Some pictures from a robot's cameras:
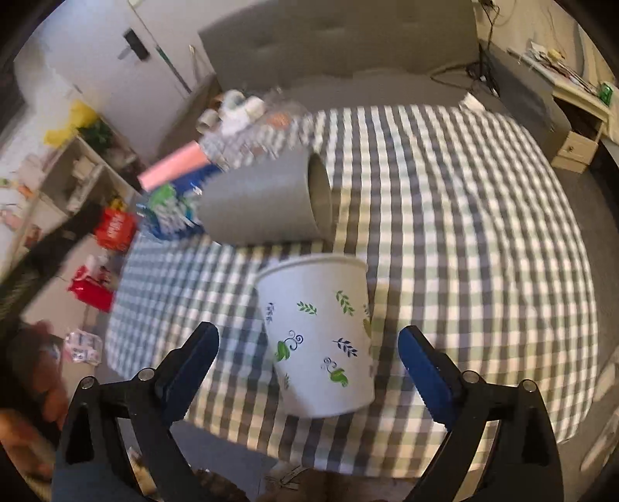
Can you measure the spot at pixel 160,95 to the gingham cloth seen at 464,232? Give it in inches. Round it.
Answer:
66in
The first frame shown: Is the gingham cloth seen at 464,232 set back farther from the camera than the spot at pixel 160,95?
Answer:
no
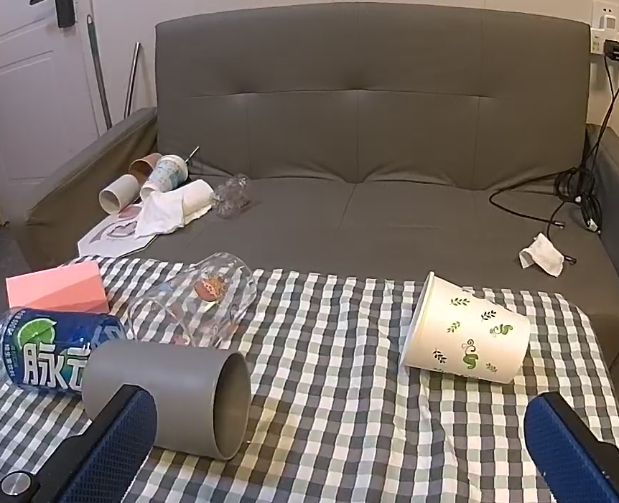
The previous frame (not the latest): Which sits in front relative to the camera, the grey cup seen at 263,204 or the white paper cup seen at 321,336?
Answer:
the white paper cup
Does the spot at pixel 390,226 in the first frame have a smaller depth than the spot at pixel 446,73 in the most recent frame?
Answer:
yes
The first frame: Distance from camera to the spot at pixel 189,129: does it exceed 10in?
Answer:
yes
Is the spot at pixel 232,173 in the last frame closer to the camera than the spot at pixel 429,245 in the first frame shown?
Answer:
no
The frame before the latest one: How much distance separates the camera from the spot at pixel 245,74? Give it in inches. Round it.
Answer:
32in
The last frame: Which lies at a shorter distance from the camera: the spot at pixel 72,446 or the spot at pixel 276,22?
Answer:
the spot at pixel 72,446
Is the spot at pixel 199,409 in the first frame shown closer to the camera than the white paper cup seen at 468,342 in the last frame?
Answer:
yes
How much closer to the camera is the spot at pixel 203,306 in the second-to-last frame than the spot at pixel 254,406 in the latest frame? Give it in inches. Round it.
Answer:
4in
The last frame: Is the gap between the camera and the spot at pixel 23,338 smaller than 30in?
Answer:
yes
